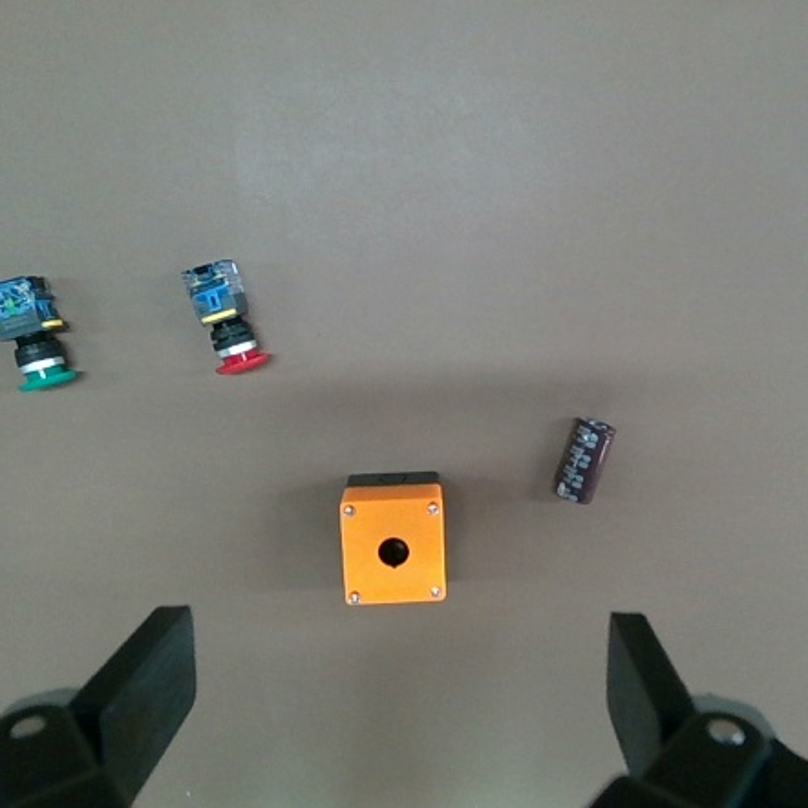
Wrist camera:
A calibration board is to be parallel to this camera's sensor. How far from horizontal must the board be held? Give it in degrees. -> 13 degrees
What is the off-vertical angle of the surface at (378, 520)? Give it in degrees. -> 87 degrees
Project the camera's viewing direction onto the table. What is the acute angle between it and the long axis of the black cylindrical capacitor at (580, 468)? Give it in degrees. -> 14 degrees
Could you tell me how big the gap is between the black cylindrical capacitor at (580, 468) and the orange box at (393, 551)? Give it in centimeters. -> 9.2cm
